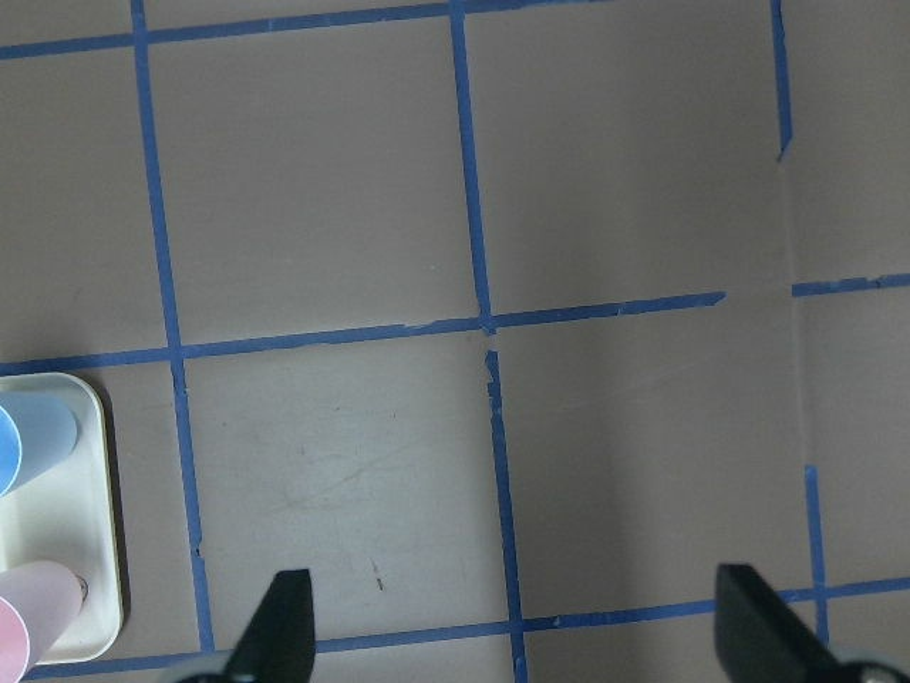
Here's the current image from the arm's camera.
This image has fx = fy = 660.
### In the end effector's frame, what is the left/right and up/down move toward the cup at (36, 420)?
left by 302 mm, down by 26 mm

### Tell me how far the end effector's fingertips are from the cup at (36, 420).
about 419 mm

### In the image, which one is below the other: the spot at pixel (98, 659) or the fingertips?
the spot at pixel (98, 659)

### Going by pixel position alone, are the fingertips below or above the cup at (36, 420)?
below

